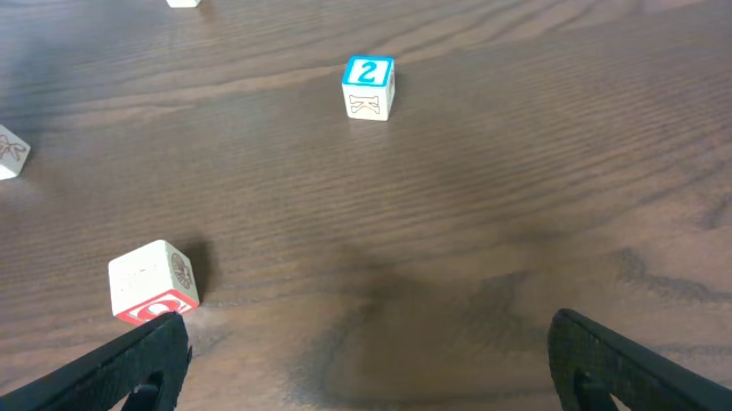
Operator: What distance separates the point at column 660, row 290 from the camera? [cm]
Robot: The depth is 18.0 cm.
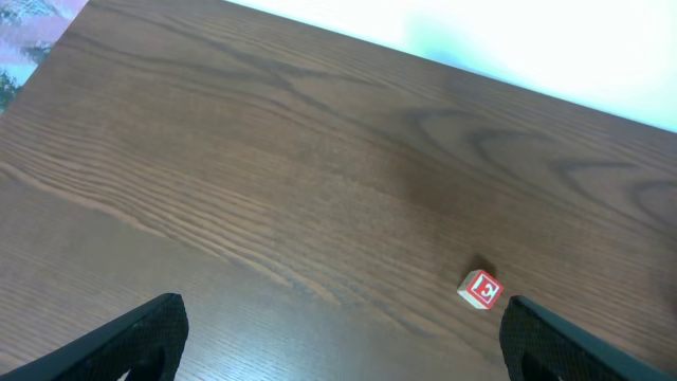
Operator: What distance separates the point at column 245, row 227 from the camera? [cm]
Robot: The depth is 41.0 cm.
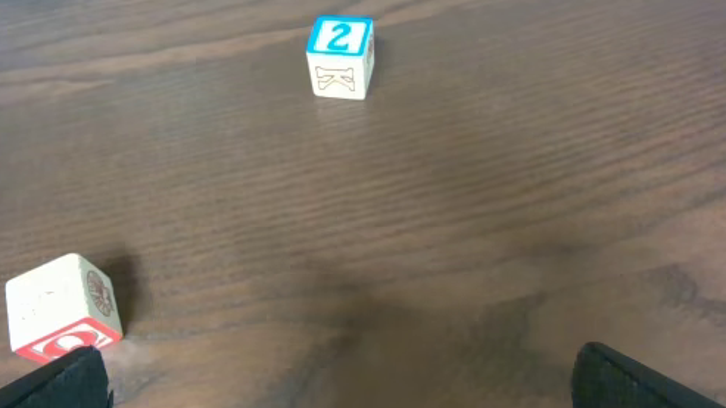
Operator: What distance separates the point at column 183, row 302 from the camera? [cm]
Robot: The depth is 20.2 cm.
